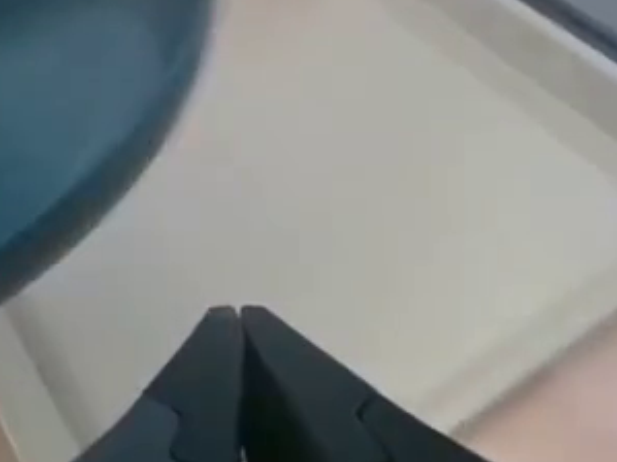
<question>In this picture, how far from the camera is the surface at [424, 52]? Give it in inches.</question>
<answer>approx. 16.6 inches</answer>
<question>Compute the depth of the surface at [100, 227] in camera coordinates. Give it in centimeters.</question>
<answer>approx. 33.9 centimeters</answer>
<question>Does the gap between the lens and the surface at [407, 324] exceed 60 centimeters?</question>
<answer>no</answer>
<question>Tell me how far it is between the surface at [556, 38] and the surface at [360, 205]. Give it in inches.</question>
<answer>approx. 5.9 inches</answer>
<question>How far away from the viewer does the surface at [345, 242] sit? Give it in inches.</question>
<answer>approx. 13.6 inches</answer>
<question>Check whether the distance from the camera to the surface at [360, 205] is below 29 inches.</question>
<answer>yes</answer>
